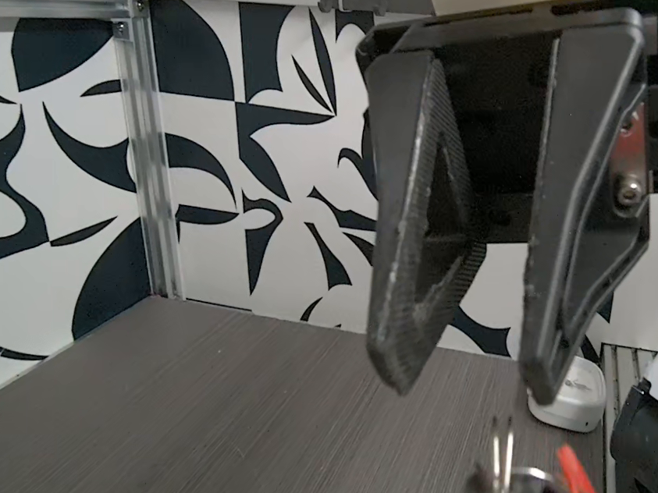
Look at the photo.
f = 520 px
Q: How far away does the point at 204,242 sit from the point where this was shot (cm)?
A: 97.3cm
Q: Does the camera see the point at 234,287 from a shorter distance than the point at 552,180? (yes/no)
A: no
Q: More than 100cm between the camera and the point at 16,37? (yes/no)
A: no
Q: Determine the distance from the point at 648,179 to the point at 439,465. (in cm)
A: 48.6cm
